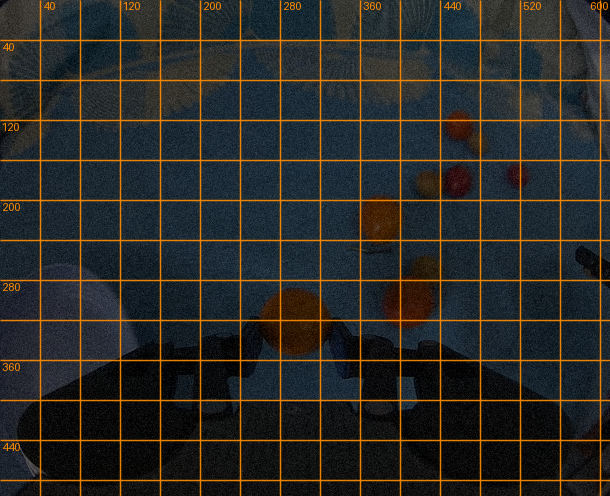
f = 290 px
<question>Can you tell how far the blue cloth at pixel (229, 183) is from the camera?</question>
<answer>24 centimeters</answer>
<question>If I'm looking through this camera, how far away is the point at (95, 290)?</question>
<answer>18 centimeters</answer>
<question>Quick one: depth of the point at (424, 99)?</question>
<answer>32 centimeters</answer>
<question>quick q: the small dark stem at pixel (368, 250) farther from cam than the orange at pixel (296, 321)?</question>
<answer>yes</answer>
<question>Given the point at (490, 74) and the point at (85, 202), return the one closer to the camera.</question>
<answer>the point at (85, 202)</answer>
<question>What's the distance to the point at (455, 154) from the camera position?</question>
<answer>28 centimeters</answer>
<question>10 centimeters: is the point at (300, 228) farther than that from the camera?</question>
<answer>yes</answer>
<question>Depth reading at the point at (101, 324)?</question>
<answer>18 centimeters</answer>
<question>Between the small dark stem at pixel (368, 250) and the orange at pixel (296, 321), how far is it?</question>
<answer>12 centimeters</answer>
